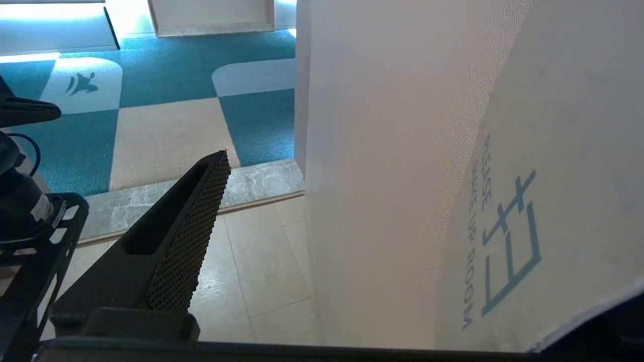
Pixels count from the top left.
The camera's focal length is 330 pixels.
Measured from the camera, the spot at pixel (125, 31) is 2.5 m away.
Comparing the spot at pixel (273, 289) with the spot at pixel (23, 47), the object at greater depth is the spot at pixel (23, 47).
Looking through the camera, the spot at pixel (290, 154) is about 1.5 m away.
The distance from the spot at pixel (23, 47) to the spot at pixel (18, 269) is 2.5 m.
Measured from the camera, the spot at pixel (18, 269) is 0.5 m away.
